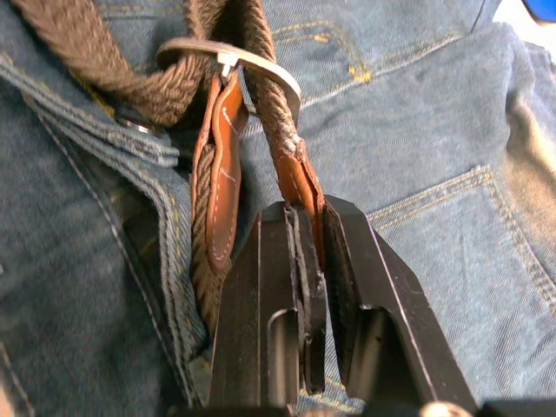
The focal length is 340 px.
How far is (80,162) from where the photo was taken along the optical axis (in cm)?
11.3

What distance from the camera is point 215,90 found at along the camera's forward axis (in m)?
0.10

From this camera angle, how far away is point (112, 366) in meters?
0.10

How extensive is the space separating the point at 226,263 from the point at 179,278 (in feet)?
0.04

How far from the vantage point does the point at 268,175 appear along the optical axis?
138mm

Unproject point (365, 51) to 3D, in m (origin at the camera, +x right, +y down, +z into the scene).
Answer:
(0.049, -0.086, 0.191)

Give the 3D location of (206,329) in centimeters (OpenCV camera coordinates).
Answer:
(-2.0, 3.5, 9.5)

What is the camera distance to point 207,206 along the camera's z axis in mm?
95

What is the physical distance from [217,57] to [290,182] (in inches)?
1.69

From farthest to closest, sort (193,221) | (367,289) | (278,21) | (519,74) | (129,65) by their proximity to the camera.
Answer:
(519,74)
(278,21)
(129,65)
(193,221)
(367,289)

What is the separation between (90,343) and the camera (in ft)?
0.34

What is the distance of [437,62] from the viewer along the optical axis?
21.0 cm

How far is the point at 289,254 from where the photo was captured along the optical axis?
6.9cm

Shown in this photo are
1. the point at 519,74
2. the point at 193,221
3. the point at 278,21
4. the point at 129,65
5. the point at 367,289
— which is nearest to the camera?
the point at 367,289

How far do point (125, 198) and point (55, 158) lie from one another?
2.5 centimetres

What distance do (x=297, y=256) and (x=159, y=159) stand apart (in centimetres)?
5.9

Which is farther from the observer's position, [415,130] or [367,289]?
[415,130]

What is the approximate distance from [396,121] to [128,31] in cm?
13.7

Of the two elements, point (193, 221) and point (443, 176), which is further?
point (443, 176)

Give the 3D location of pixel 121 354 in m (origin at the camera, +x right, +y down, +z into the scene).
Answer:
(-0.049, 0.046, 0.105)

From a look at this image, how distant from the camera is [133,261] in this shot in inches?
4.45

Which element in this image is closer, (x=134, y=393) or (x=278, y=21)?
(x=134, y=393)

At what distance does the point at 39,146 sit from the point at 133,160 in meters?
0.03
